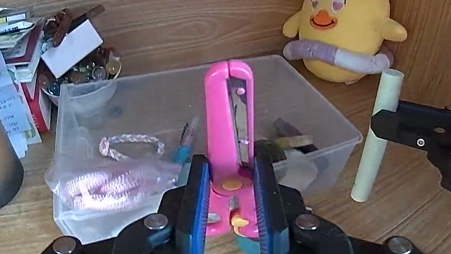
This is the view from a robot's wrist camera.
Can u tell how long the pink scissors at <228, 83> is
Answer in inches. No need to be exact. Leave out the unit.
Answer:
3
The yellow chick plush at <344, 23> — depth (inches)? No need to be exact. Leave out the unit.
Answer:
15
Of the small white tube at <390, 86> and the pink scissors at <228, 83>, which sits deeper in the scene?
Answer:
small white tube
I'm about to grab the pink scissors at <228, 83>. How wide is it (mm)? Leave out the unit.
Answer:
19
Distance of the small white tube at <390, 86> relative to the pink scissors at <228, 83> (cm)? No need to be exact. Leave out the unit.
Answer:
11
